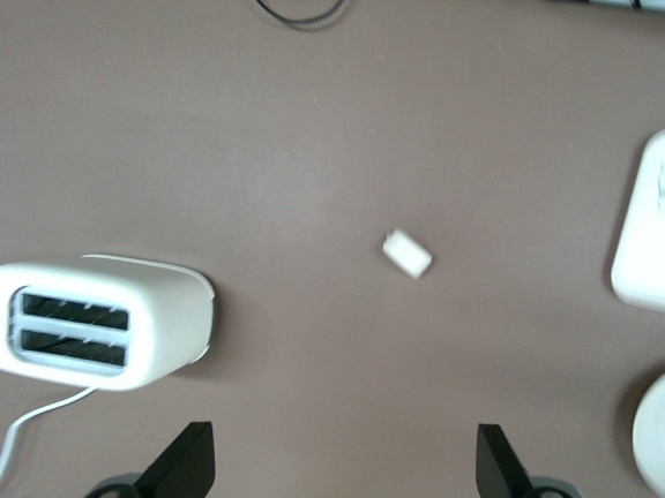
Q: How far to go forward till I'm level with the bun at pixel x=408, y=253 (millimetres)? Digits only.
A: 427
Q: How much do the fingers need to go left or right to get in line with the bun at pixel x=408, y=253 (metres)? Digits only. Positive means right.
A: 0.055
